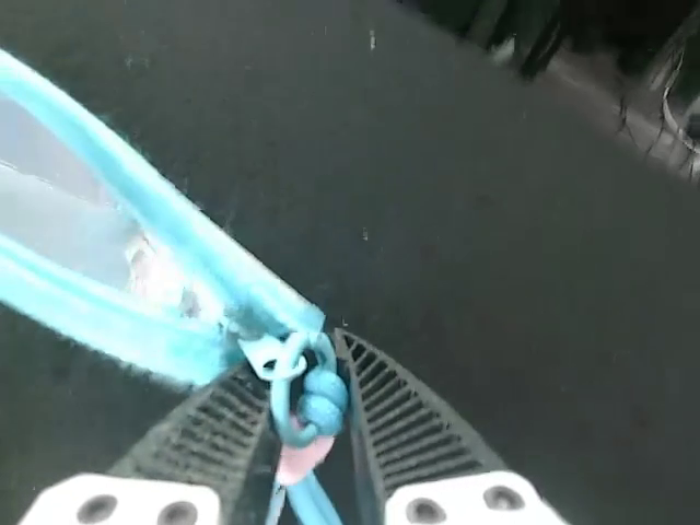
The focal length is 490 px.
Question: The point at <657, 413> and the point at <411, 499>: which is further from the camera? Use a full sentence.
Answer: From the camera's viewpoint, the farther of the point at <657, 413> and the point at <411, 499> is the point at <657, 413>.

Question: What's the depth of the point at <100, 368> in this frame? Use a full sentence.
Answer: From the lens, the point at <100, 368> is about 10.4in away.

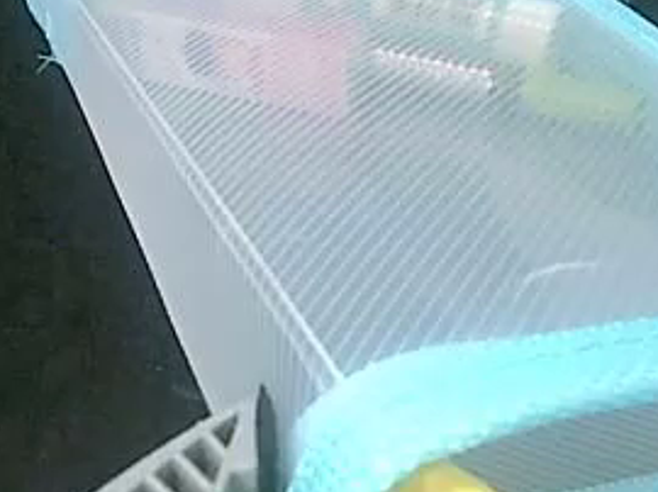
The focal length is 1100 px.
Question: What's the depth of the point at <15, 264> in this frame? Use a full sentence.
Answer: From the lens, the point at <15, 264> is about 12.3in away.

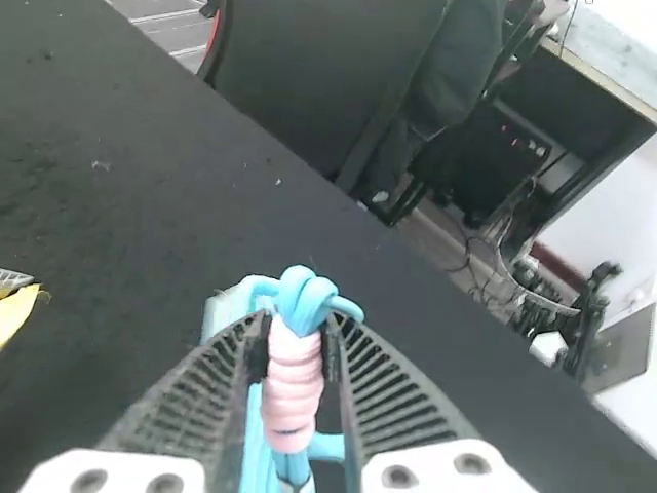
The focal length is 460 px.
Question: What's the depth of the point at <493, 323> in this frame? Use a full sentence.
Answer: From the lens, the point at <493, 323> is about 19.8in away.

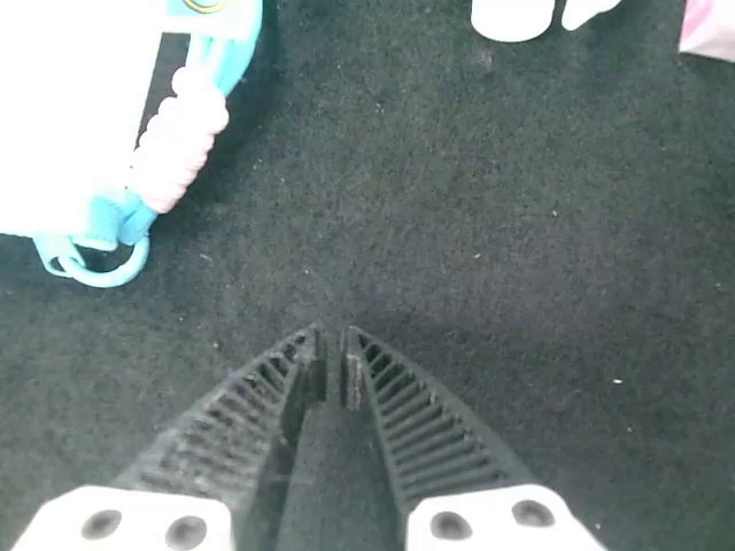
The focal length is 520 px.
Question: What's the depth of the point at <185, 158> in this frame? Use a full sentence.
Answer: From the lens, the point at <185, 158> is about 5.9in away.

